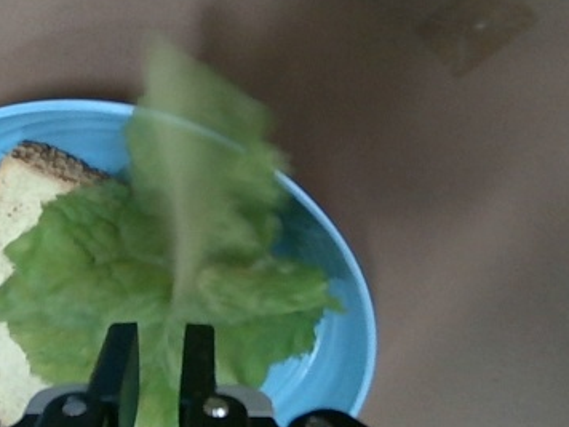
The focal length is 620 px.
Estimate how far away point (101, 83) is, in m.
0.212
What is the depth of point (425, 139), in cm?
20.7
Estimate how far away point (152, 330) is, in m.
0.201
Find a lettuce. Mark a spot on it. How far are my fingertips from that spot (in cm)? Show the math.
Where the fingertips would meet: at (164, 364), depth ≈ 16.4 cm
Lettuce: at (163, 248), depth ≈ 19.7 cm
Ahead = object depth - fingertip depth = 19.7 - 16.4 = 3.3 cm
Right of the fingertips ≈ -0.2 cm
Down from the fingertips ≈ -2.5 cm
Distance = √(ahead² + right² + down²) = √(3.3² + (-0.2)² + (-2.5)²) = 4.1 cm
